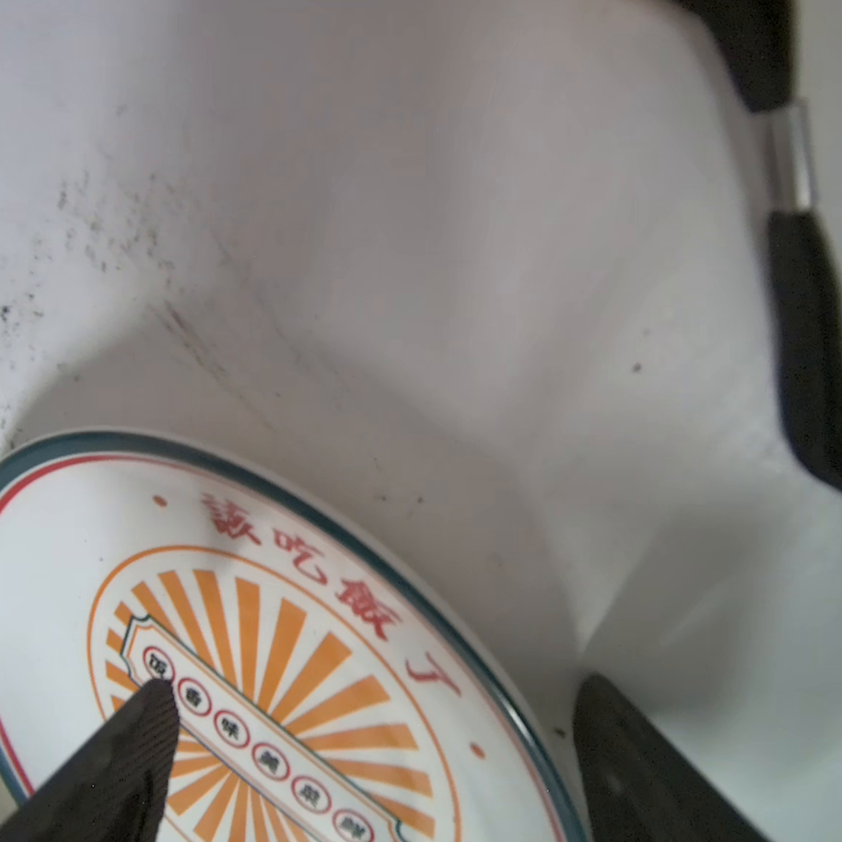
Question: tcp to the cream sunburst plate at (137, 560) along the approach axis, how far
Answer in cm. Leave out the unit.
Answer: 3.7

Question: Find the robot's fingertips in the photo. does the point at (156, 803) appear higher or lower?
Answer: lower

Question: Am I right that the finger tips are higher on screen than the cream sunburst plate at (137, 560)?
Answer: no

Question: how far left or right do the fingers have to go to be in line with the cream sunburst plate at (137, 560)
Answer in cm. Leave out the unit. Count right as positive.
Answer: -6.3

